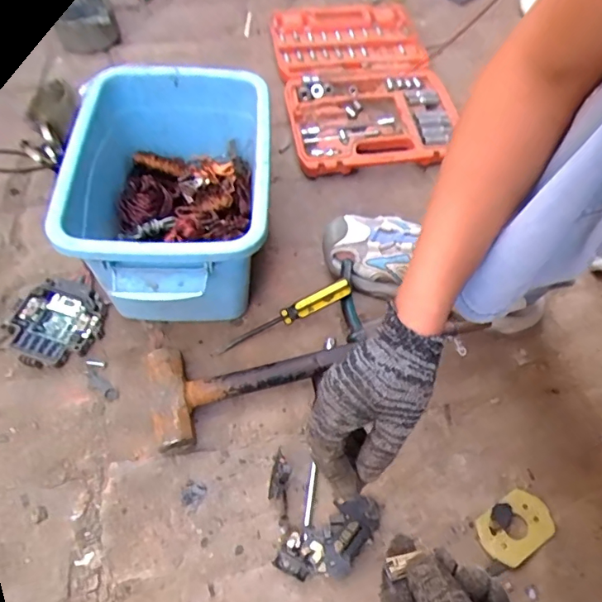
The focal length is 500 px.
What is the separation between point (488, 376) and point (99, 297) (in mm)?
450

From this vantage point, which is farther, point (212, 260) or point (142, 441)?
point (142, 441)

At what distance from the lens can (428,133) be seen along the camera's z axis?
727mm

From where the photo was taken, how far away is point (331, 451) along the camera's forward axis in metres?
0.38

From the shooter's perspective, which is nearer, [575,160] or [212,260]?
[575,160]

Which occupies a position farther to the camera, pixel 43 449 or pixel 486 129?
pixel 43 449

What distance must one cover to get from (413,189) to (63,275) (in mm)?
476

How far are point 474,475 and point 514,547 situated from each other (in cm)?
7.0

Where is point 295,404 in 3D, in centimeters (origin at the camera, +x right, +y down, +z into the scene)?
(-0.6, 11.1, 53.3)

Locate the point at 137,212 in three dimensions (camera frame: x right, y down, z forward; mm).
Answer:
(-187, -101, 571)

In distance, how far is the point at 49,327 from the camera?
559 mm

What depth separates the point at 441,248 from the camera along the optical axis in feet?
1.21

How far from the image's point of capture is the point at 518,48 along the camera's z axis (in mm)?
337

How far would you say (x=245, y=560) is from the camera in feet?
1.49

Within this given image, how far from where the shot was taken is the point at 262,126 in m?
0.51

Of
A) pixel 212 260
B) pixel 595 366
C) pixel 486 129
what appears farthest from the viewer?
pixel 595 366

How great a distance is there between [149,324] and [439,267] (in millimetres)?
344

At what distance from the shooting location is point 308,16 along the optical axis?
89.6 centimetres

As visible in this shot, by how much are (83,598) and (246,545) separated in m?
0.14

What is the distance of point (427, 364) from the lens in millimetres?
370

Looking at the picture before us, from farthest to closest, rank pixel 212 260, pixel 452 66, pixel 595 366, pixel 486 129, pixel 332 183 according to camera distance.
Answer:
pixel 452 66 → pixel 332 183 → pixel 595 366 → pixel 212 260 → pixel 486 129

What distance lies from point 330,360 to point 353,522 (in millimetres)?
153

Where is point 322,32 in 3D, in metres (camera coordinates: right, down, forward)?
(0.038, -0.467, 0.868)
